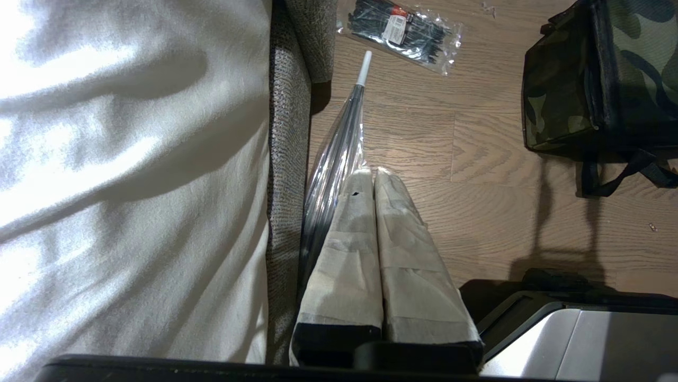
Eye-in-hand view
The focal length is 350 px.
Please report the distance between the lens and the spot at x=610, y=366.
Roughly 368 mm
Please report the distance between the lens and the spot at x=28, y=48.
Roughly 90 mm
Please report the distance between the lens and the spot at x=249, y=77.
Roughly 227 mm
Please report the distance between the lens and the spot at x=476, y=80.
Roughly 646 mm
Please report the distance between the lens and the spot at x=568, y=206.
Roughly 637 mm
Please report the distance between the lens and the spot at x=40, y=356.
Roughly 96 mm
